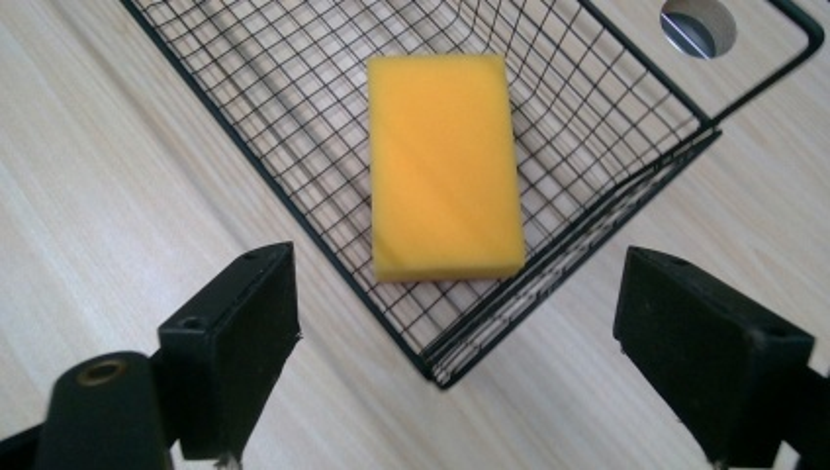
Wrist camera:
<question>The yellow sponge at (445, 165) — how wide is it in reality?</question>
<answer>2.7 inches</answer>
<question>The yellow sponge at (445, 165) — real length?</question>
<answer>4.4 inches</answer>
